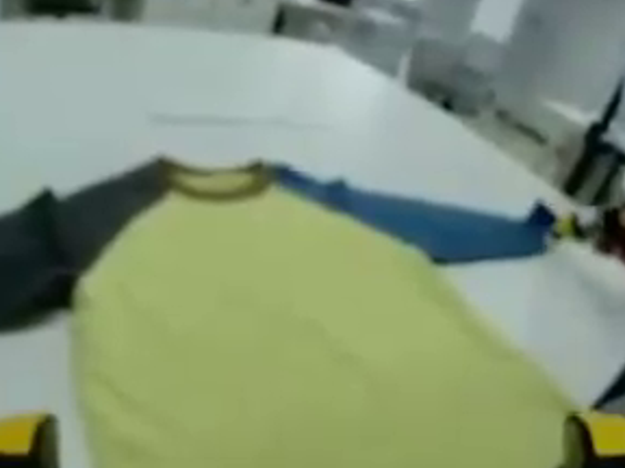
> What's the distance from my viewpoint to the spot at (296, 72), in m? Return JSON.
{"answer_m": 0.973}
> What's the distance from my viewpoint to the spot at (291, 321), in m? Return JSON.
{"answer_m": 0.351}
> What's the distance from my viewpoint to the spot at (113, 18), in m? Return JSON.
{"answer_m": 2.581}
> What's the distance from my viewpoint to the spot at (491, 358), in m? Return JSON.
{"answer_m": 0.375}
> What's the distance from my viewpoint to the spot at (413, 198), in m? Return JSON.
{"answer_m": 0.602}
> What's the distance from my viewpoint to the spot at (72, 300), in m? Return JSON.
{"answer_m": 0.300}
